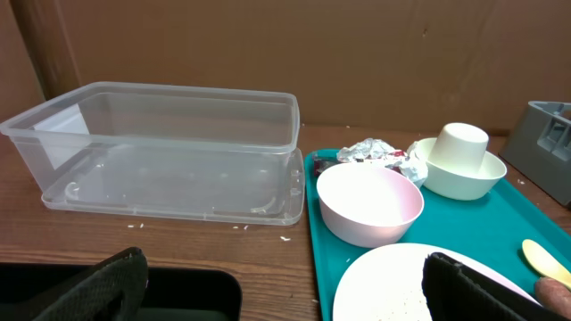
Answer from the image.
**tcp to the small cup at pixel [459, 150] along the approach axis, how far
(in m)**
0.281 metres

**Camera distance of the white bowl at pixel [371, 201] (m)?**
0.374 metres

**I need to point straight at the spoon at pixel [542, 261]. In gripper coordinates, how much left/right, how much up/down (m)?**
right by 0.271 metres / down by 0.157 metres

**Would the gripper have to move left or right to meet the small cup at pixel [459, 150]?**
right

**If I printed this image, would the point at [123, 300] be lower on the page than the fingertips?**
yes

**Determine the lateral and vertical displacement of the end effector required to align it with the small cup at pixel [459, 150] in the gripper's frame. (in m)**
right by 0.230 metres / down by 0.083 metres

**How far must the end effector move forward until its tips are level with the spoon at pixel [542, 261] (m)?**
0.156 metres

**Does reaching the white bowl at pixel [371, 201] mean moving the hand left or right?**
right

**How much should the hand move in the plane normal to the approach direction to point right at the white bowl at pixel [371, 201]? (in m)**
right by 0.110 metres / down by 0.138 metres

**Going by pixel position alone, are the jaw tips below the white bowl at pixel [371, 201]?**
yes

